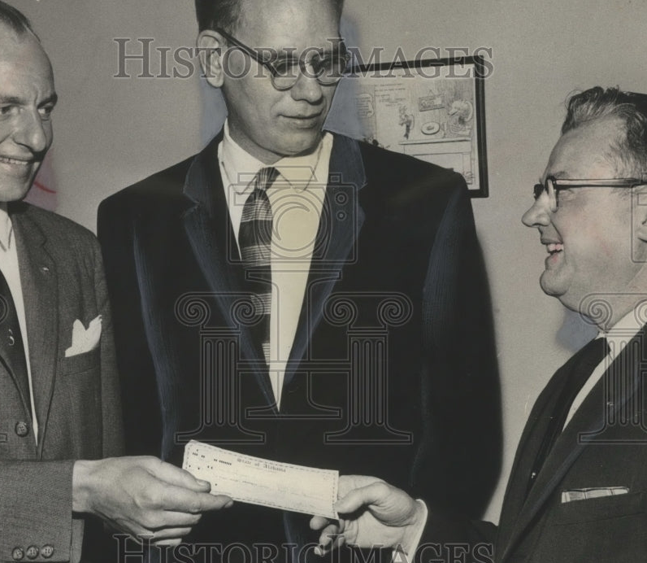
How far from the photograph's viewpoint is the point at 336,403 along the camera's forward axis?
2.39m

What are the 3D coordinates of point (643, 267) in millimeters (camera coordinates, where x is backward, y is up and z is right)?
(-2349, 34, 762)

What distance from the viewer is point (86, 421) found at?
7.84 ft

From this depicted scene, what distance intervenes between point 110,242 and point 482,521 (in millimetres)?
1153

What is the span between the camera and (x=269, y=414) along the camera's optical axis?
238cm

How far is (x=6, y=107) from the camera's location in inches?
93.3

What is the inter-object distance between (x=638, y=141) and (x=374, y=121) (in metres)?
0.64

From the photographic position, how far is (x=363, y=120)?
2.45 meters

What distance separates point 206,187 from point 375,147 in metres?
0.44

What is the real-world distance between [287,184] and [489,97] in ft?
1.81

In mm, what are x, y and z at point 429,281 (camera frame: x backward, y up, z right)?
(-2404, 1, 260)

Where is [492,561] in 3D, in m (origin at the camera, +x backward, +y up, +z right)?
(-2.40, -0.68, 0.41)

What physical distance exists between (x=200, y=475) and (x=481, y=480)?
27.1 inches

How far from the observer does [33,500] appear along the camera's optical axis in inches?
89.1

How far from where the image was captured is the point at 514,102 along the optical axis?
2.44 meters

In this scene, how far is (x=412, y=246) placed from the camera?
94.9 inches

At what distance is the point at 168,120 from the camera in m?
2.46

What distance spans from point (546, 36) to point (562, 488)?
1.10 m
